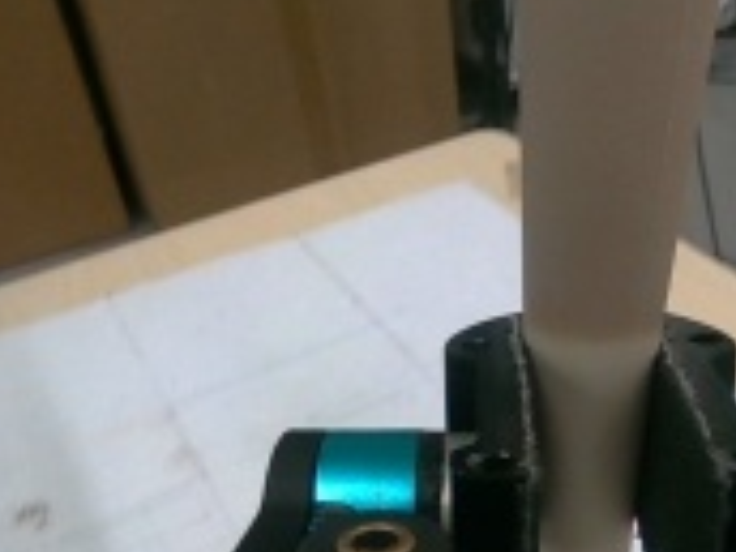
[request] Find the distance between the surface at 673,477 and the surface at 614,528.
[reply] The direct distance between the surface at 673,477 and the surface at 614,528 works out to 0.7 in.
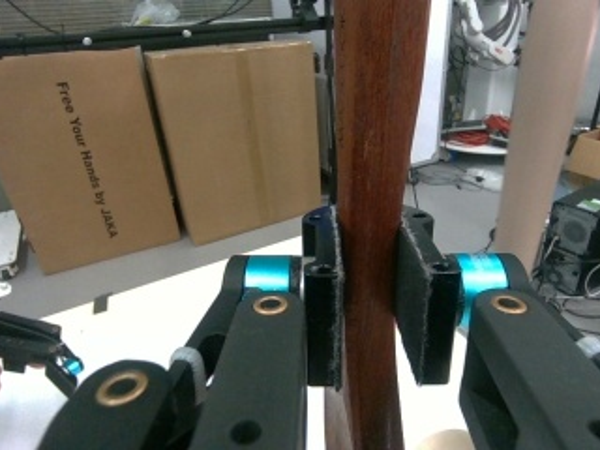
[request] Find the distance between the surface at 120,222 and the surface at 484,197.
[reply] The direct distance between the surface at 120,222 and the surface at 484,197 works out to 78.2 in.
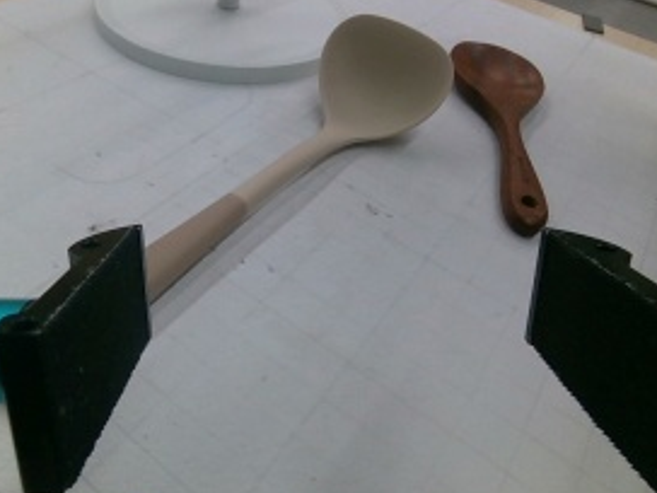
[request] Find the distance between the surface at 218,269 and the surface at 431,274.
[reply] The direct distance between the surface at 218,269 and the surface at 431,274 works out to 4.2 in.
